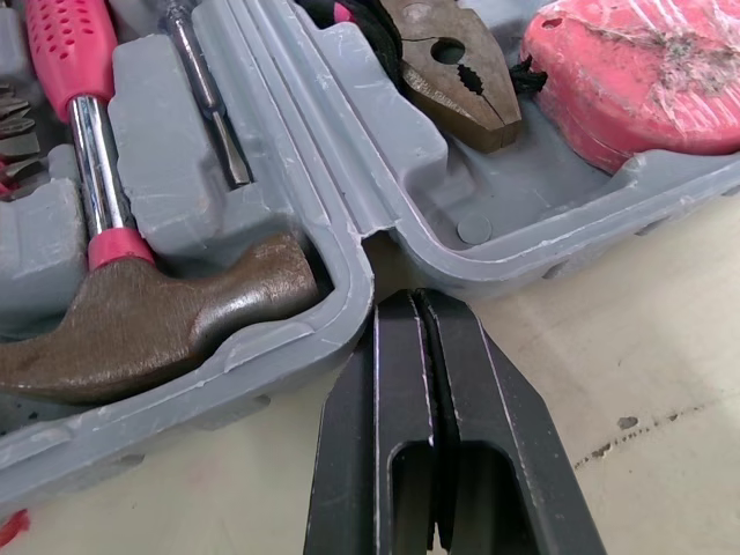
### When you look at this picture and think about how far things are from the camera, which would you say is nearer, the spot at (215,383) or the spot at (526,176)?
the spot at (215,383)

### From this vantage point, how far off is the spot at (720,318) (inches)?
4.0 inches

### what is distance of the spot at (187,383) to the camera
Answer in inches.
3.2 inches

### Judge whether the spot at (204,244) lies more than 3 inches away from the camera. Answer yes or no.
yes

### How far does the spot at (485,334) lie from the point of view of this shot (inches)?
3.2 inches

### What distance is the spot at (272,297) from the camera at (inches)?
3.5 inches

